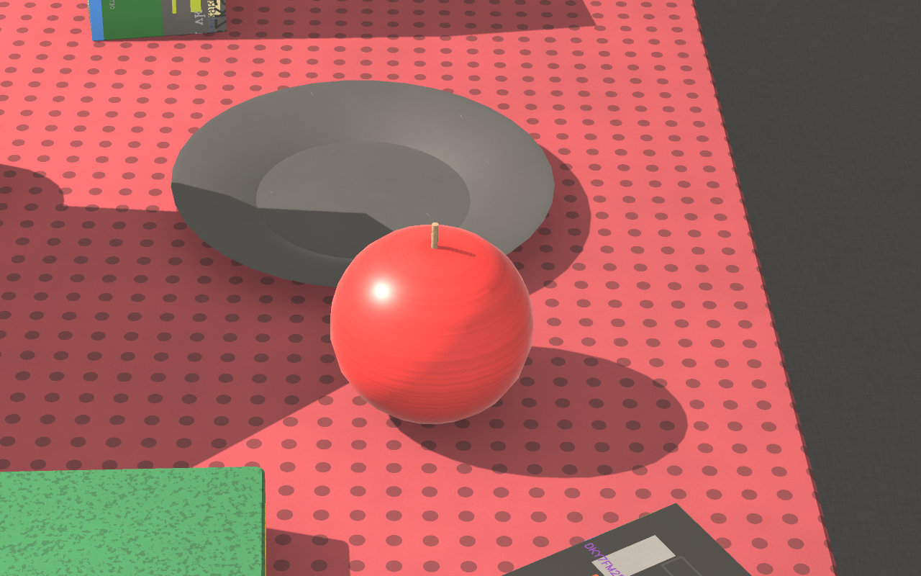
**distance from camera to the spot at column 445, row 9? Measure in centimetres. Return JSON.**
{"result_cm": 106.8}

**Need to know if the spot at column 208, row 169 is further from the camera than the spot at column 881, row 411. Return JSON.**
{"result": false}

**Less than 40 cm between the lens and the plate near column 355, row 175? Return JSON.**
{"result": false}

**200 cm — is the spot at column 405, row 344 closer than that to the camera? Return JSON.**
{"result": true}

**i need the depth for the spot at column 434, row 150
Measure in centimetres. Return JSON.**
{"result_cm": 94.7}

**camera to the spot at column 254, row 158 distance pls
Measure in centimetres. Return JSON.**
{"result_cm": 93.1}

**Depth of the spot at column 221, row 243 from the viewer? Measure in centimetres. Return JSON.**
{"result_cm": 86.4}

